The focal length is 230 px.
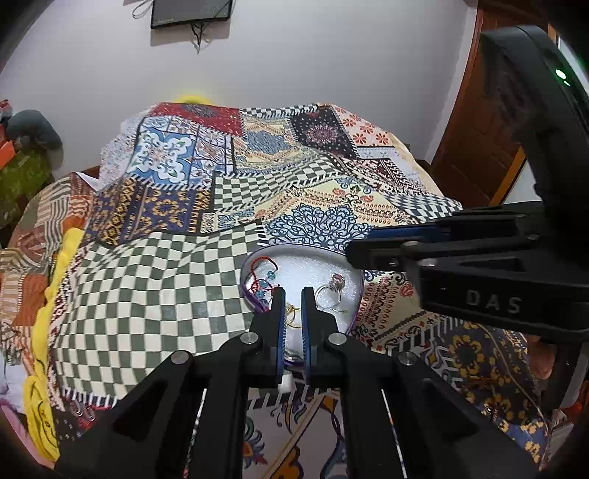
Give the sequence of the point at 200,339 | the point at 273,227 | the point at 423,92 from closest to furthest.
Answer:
the point at 200,339, the point at 273,227, the point at 423,92

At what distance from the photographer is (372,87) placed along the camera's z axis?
123.0 cm

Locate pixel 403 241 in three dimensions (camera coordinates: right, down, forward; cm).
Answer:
(6.0, 0.2, 11.4)

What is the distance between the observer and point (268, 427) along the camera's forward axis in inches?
4.71

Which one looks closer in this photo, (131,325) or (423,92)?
(131,325)

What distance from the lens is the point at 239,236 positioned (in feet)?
0.790

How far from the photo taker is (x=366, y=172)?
38.6cm

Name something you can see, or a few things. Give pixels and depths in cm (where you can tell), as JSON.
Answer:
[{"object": "wooden door", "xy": [475, 147], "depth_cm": 130.8}, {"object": "red-and-blue beaded bracelet", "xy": [261, 280]}, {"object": "pink stone", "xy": [338, 280], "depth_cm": 17.9}, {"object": "purple-rimmed oval tray", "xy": [359, 295], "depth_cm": 16.9}]

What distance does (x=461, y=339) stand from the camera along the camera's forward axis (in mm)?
142

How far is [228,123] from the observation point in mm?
520

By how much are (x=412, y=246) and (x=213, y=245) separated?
0.624 feet

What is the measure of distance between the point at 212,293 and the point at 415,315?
174 millimetres

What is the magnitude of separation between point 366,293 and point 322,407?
10.8cm

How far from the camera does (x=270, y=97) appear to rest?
1.123 m

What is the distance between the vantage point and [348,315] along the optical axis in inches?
6.32

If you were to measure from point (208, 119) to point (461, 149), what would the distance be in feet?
6.460

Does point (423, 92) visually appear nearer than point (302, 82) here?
No

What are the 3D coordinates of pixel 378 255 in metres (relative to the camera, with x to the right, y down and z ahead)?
(0.048, 0.010, 0.122)
